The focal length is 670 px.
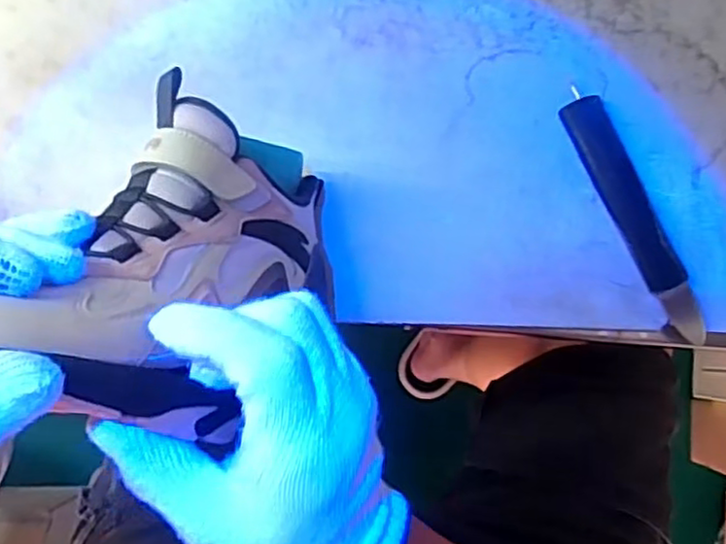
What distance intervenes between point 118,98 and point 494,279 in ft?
0.955

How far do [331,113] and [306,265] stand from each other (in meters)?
0.122

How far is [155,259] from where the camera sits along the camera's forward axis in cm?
31.3

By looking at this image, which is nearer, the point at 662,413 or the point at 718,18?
the point at 718,18

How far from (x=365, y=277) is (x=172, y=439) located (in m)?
0.184

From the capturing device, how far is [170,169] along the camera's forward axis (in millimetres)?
343

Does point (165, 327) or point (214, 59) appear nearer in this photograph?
point (165, 327)

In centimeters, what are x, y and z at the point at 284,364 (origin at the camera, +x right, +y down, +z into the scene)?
(-2.9, 3.4, 25.2)

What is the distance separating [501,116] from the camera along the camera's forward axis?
443 mm

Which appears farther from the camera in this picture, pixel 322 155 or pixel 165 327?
pixel 322 155

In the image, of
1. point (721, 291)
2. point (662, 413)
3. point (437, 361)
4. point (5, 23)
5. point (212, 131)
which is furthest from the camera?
point (437, 361)

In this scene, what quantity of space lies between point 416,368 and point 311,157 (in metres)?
0.683

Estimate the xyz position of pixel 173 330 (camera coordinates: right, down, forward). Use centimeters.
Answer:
(-7.1, 2.2, 26.0)

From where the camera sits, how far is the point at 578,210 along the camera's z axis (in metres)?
0.426

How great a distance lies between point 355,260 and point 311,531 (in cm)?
20.3

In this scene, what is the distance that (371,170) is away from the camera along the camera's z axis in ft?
1.475

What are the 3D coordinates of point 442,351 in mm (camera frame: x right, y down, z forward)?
(123, 121, 1022)

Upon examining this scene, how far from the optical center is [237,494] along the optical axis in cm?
27.3

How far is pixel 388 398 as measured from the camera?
1146mm

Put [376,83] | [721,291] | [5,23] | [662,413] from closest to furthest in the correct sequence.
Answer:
[721,291], [376,83], [5,23], [662,413]

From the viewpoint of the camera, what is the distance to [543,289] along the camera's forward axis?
42.0 centimetres

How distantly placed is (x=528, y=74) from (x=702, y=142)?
120 mm

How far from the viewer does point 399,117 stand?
45.0cm
